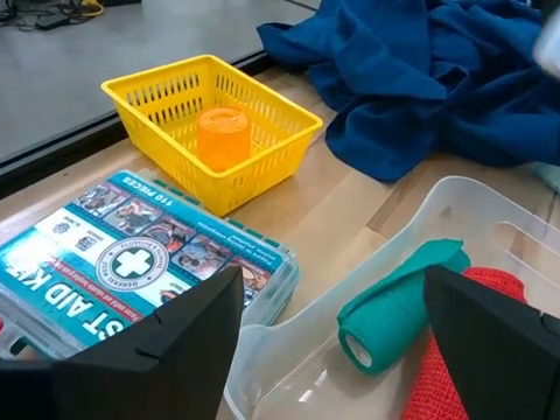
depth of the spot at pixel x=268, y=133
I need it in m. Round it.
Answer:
0.4 metres.
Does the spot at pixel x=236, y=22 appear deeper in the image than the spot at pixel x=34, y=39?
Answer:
yes
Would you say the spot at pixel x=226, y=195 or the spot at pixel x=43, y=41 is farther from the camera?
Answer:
My answer is the spot at pixel x=43, y=41.
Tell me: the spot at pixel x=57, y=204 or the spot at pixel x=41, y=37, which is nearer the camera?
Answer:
The spot at pixel x=57, y=204, by the look of it.
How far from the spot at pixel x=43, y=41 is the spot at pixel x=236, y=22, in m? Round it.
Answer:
I get 1.1 metres.
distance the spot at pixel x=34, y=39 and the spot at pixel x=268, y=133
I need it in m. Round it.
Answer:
I'd say 2.4 metres.
